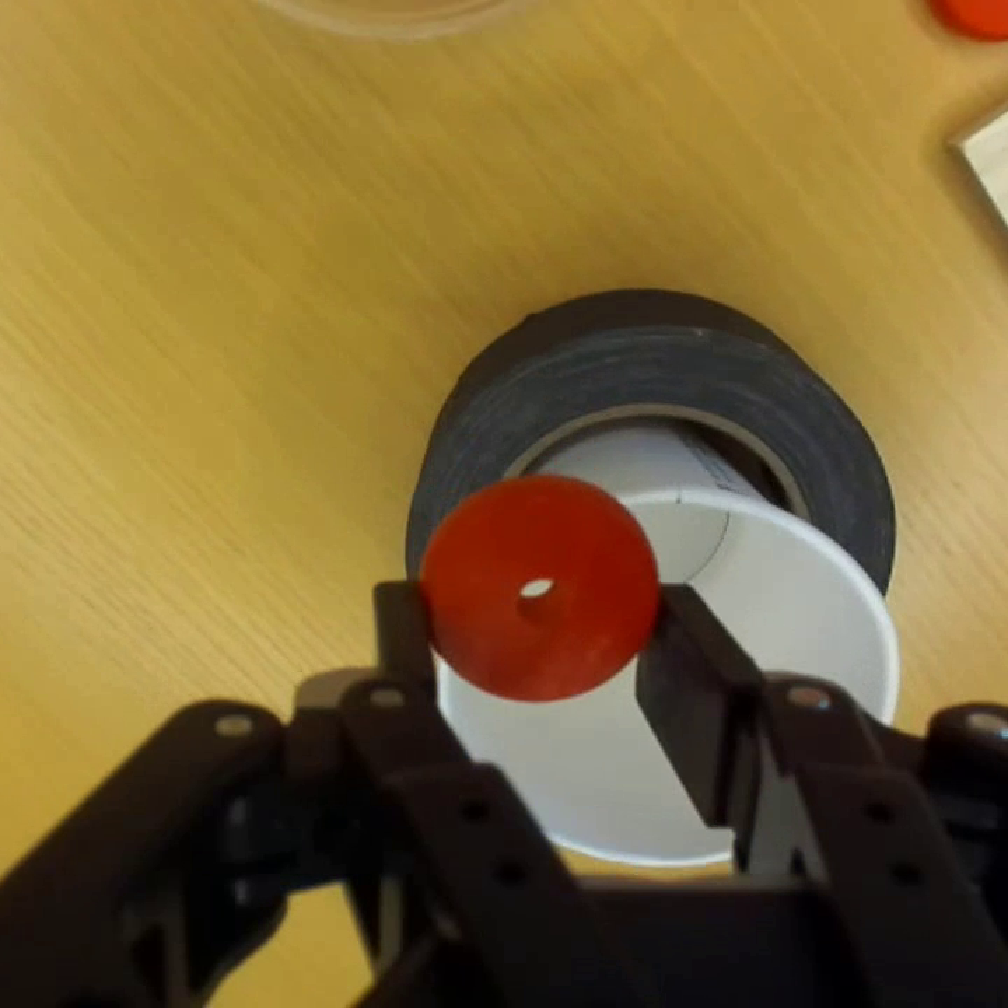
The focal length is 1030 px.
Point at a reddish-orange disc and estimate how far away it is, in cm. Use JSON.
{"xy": [536, 562], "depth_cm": 15.3}
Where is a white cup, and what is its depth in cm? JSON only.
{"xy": [791, 597], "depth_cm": 24.0}
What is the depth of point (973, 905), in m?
0.085
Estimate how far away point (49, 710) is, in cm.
37.4
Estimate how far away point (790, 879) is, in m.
0.099
